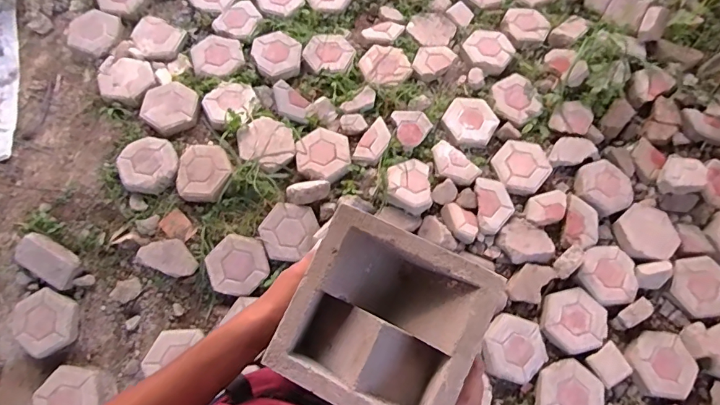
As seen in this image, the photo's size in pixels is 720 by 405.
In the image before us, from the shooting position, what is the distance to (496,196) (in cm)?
155.4

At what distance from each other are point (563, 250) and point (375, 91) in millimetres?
912

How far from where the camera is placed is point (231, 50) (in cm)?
171.9

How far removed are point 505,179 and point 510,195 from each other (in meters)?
0.067

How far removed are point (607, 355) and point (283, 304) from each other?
1.337m

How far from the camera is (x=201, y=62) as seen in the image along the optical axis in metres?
1.683

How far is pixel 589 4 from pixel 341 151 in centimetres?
129.4

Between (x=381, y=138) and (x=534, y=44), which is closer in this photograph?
(x=381, y=138)

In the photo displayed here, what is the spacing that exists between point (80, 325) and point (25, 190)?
51.1 cm

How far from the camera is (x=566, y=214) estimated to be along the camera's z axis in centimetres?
155.5

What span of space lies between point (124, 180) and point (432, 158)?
1.103m

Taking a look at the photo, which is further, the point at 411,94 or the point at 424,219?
the point at 411,94

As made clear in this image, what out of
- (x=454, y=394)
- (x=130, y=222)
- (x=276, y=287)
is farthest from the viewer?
(x=130, y=222)

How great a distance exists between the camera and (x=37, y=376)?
1.393 metres

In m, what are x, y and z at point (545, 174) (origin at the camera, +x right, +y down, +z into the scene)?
(0.687, -0.103, 1.591)

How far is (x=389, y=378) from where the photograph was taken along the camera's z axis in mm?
478

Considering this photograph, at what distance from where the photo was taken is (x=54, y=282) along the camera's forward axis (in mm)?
1398

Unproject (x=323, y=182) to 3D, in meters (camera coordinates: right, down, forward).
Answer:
(-0.129, -0.073, 1.536)

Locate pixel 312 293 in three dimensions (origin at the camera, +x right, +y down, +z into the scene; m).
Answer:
(-0.052, 0.100, 0.472)

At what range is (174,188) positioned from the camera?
1499mm

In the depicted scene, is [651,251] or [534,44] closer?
[651,251]

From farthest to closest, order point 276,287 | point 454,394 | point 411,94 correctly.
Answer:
point 411,94 → point 276,287 → point 454,394

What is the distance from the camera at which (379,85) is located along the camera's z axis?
5.598ft
